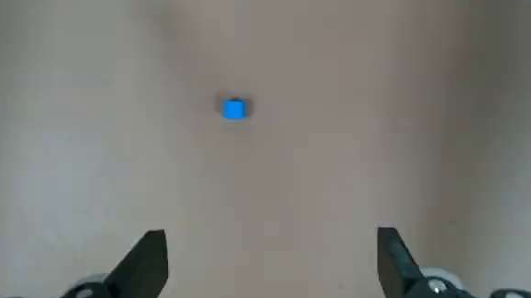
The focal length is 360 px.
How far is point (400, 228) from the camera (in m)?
0.451
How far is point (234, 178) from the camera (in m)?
0.436
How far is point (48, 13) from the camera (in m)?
0.412
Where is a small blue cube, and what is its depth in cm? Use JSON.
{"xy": [235, 107], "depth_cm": 41.9}
